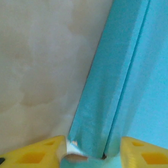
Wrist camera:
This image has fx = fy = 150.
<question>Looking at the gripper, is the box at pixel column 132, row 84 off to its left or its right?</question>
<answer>Right</answer>
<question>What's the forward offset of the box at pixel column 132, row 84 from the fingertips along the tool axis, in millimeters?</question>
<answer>20 mm</answer>
